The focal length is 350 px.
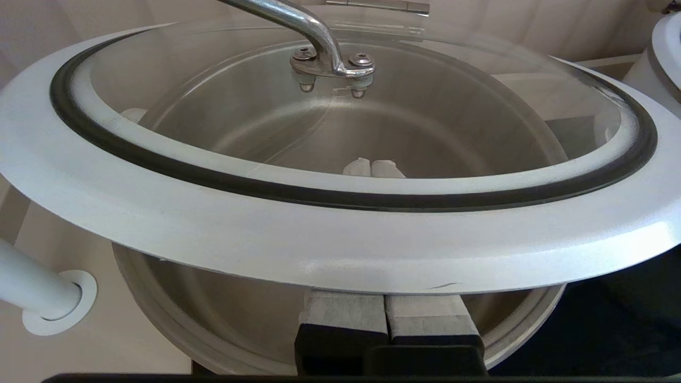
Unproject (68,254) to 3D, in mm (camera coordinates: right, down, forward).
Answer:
(-265, 56, 332)

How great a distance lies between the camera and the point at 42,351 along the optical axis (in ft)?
0.917

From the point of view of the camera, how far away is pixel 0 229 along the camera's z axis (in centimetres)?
33.4

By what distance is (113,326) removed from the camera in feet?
0.963

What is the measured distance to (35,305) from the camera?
0.275 metres

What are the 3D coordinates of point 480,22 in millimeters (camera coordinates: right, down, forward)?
(176, -221, 431)

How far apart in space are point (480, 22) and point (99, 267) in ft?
1.667

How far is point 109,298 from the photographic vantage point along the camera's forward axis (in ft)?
1.010

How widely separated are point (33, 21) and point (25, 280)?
0.257 m

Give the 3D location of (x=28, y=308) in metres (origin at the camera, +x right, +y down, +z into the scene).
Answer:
(-0.254, 0.090, 0.278)

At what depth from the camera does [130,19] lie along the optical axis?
344mm

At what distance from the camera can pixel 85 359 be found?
27.8 centimetres

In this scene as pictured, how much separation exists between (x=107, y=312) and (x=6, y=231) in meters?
0.147

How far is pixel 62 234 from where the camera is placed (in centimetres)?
34.5

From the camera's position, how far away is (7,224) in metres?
0.340
